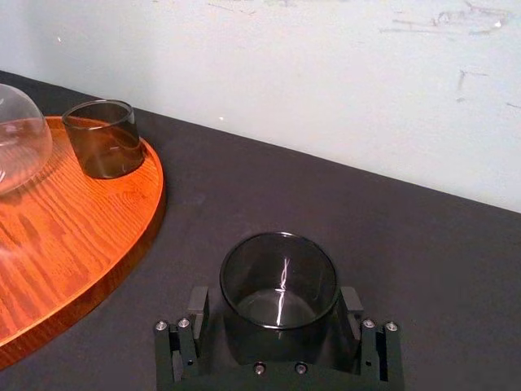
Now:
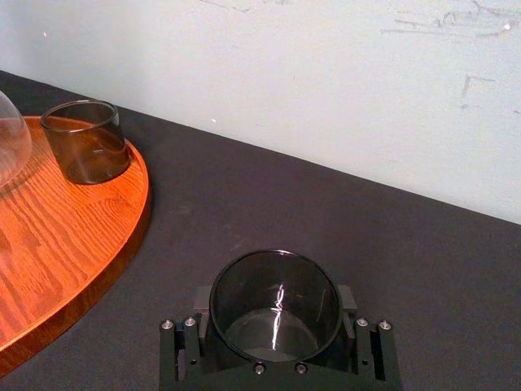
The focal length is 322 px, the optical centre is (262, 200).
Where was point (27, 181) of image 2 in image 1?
[49, 176]
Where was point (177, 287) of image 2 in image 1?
[192, 270]
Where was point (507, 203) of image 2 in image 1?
[503, 191]
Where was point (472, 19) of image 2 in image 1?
[465, 18]
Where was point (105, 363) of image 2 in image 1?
[130, 336]
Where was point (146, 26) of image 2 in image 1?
[156, 29]
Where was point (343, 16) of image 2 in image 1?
[344, 17]
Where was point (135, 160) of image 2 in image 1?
[149, 155]
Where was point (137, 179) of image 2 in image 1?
[151, 173]
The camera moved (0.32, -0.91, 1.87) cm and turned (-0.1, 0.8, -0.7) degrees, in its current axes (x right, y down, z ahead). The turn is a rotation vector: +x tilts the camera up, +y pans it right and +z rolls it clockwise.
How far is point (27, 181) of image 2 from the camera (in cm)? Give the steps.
Match in image 1: (49, 176)
Lens distortion: small
With the camera's turn undone = (49, 176) rotated by (0.1, -0.8, 0.7) degrees = (43, 173)
Disparity in x = 43 - 27 = 16 px
Pixels from centre = 43 - 262 = -219 px
Depth = (focal length · move right - pixels from centre · move ahead) / disparity = (322 · 0.32 - (-219) · 1.87) / 16 = (103.04 - (-409.53)) / 16 = 512.57 / 16 = 32.0 cm
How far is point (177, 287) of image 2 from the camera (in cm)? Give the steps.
Match in image 1: (192, 270)
Lens distortion: small
With the camera's turn undone = (192, 270) rotated by (0.1, -0.8, 0.7) degrees = (186, 269)
Disparity in y = 269 - 287 = -18 px
Pixels from centre = 269 - 200 = 69 px
Depth = (focal length · move down - pixels from centre · move ahead) / disparity = (322 · (-0.91) - 69 · 1.87) / (-18) = (-293.02 - 129.03) / (-18) = -422.05 / (-18) = 23.4 cm
